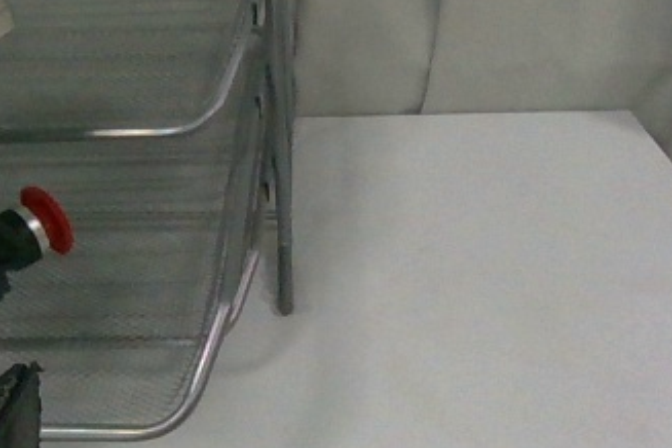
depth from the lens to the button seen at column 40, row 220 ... 37.0 centimetres
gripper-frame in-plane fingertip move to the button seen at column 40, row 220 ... 11.6 centimetres left / 13.0 centimetres down
